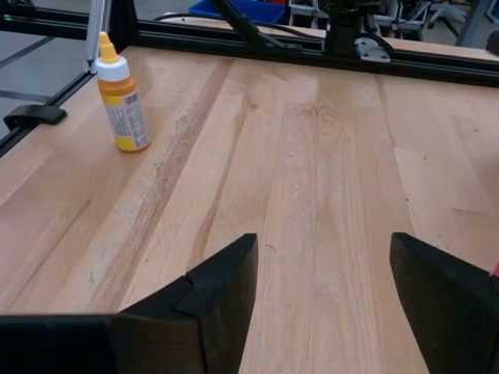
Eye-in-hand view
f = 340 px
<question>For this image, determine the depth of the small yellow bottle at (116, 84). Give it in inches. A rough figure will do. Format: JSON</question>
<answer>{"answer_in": 12}</answer>
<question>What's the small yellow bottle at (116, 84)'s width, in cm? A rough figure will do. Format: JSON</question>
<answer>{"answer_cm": 3}</answer>
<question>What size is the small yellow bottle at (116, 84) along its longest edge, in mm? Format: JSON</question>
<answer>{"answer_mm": 117}</answer>
